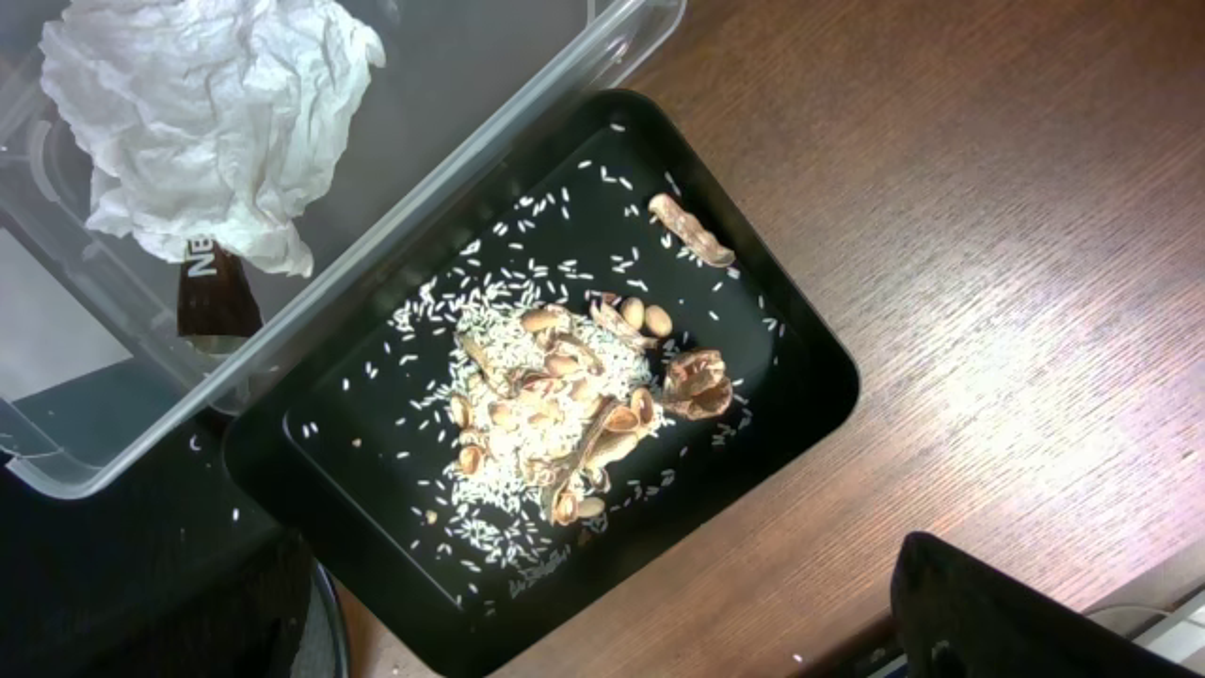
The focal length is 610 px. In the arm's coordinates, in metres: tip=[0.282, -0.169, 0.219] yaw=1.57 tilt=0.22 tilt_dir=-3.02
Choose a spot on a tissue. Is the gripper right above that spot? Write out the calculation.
Tissue: at (202, 87)
Going straight down, the gripper lands at: (611, 313)
Offset right in the image: about -0.162 m
Offset up in the image: about 0.099 m
Image right, in the arm's axes = (cos(yaw), sin(yaw)) = (cos(1.57), sin(1.57)) = (0.001, 1.000)
Image up, in the arm's axes = (-sin(yaw), cos(yaw)) = (-1.000, 0.001)
Move = offset right * image right + offset up * image up = -0.162 * (0.001, 1.000) + 0.099 * (-1.000, 0.001) = (-0.099, -0.162) m
Goal = tip + move = (0.282, -0.169) + (-0.099, -0.162) = (0.183, -0.331) m
Distance to move = sqrt((-0.099)^2 + (-0.162)^2) = 0.190 m
Lined up (within 0.02 m)? 0.190 >= 0.02, so no
